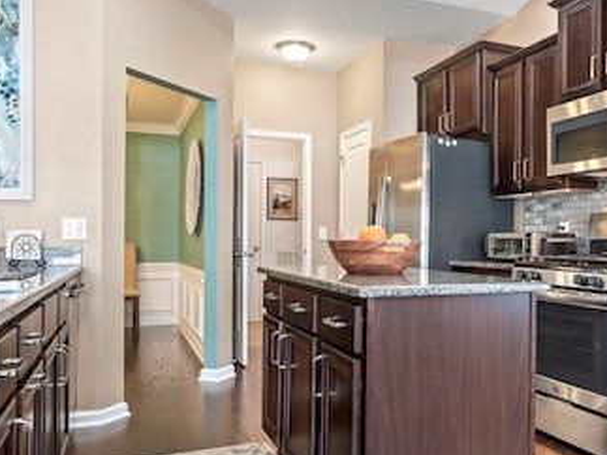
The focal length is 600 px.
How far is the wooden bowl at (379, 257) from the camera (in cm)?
240.0
